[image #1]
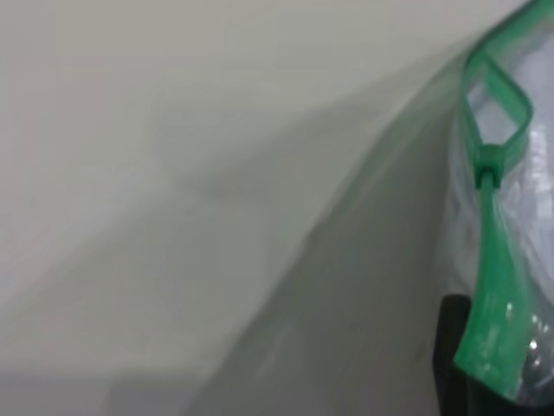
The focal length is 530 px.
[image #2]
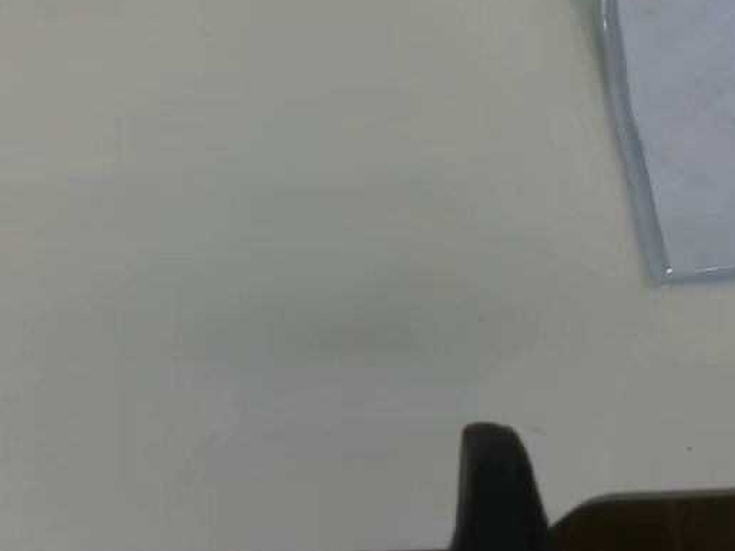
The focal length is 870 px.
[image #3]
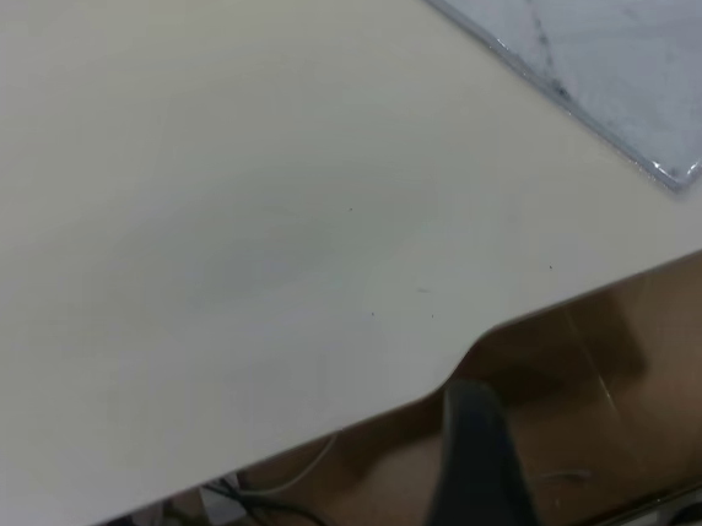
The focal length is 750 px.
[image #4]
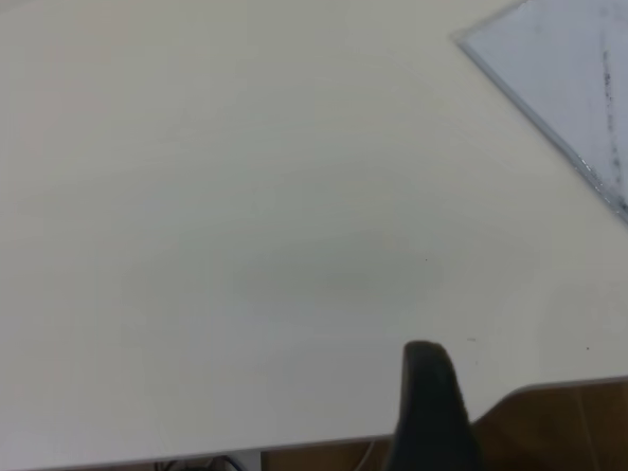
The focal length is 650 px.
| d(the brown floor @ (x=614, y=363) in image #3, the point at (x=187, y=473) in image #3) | 37in |
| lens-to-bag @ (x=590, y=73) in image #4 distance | 22in |
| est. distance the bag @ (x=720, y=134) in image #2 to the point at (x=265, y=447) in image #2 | 13in |
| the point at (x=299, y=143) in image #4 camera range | 22in |
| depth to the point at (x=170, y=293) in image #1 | 6in |
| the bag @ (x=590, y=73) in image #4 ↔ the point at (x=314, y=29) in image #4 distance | 10in |
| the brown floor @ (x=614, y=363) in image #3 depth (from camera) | 47in |
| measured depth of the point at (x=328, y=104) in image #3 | 19in |
